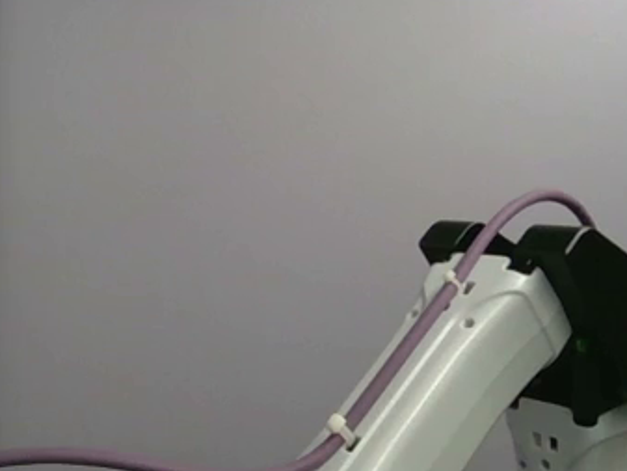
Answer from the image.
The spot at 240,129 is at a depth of 913mm.
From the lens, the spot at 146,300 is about 951mm away.
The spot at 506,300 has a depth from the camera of 373mm.
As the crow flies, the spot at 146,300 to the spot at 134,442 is 174mm.
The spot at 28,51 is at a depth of 1000mm.
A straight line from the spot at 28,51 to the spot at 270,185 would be 365mm long.
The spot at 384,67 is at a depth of 863mm.
